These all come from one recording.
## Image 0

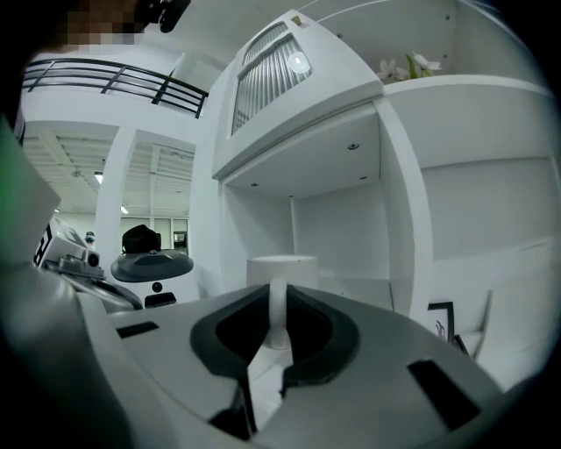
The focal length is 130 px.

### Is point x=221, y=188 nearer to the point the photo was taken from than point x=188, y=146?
Yes.

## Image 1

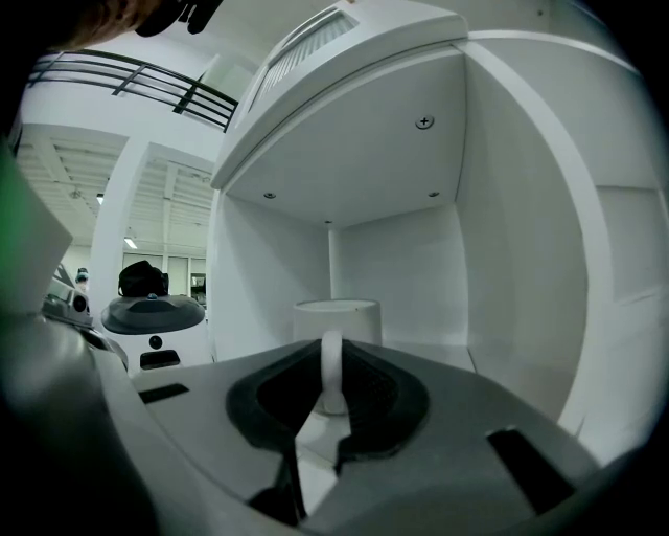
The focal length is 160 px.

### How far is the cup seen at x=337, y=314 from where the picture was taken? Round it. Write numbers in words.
Thirteen centimetres.

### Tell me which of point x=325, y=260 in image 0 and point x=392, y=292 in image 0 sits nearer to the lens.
Point x=392, y=292 in image 0.

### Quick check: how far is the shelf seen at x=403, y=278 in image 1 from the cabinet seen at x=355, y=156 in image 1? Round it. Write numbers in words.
Twenty-one centimetres.

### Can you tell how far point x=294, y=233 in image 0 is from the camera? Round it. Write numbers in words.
Forty-one centimetres.

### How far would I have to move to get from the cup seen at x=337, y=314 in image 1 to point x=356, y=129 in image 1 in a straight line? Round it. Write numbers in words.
Fifteen centimetres.

